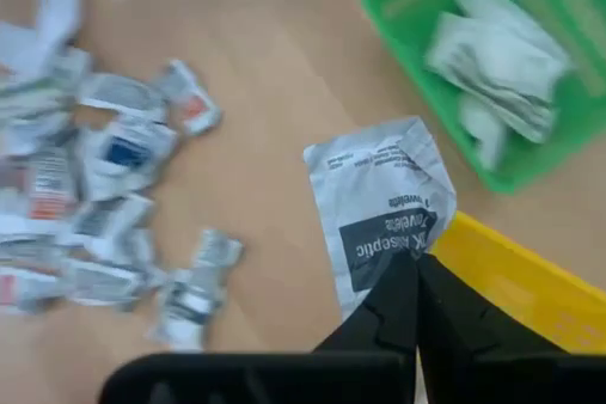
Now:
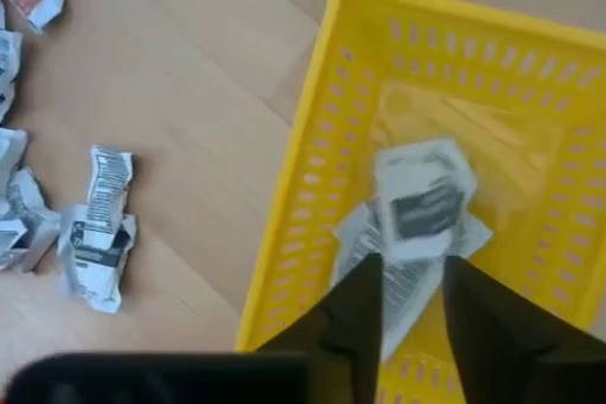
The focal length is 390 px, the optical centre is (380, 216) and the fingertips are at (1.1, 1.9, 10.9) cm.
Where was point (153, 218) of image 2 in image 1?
[238, 291]
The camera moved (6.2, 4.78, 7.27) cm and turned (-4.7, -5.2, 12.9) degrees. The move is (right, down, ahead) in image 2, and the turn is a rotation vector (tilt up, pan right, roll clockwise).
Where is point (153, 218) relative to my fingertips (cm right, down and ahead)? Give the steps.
In image 1: (238, 291)
Lens distortion: small
With the camera's turn undone = (238, 291) rotated by (4.7, 5.2, -12.9) degrees = (294, 282)
Parallax in x = 294 - 153 = 141 px
Pixels from centre = 294 - 380 = -86 px
Depth = (focal length * move right - pixels from centre * move ahead) / parallax = (390 * 6.2 - (-86) * 7.27) / 141 = (2418 - (-625.22)) / 141 = 3043.22 / 141 = 21.6 cm
Right of the camera = (x - centre x) * depth / focal length = (153 - 380) * 21.6 / 390 = -12.6 cm
Down from the camera = (y - centre y) * depth / focal length = (218 - 216) * 21.6 / 390 = 0.1 cm
From the fingertips = (right, down, depth) - fingertips = (-12.6, 0.1, 21.6) - (1.1, 1.9, 10.9) = (-13.7, -1.8, 10.7) cm
Would closing now pinch that exact spot? no
